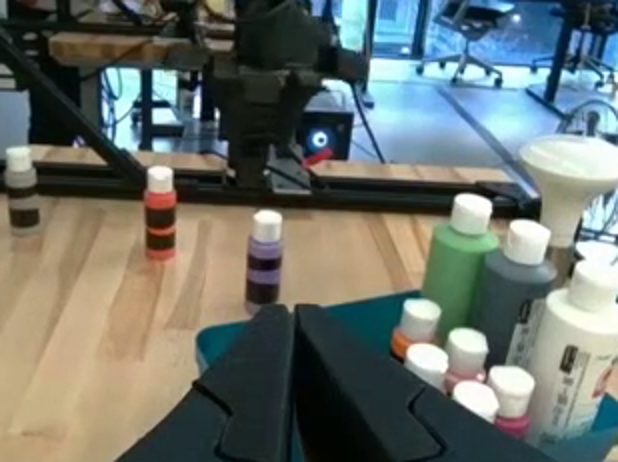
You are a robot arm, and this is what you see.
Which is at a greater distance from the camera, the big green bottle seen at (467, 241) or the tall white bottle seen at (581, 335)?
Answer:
The big green bottle.
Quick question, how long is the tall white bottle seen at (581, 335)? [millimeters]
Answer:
114 millimeters.
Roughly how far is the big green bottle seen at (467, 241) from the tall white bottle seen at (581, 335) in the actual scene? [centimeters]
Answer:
11.3 centimeters.
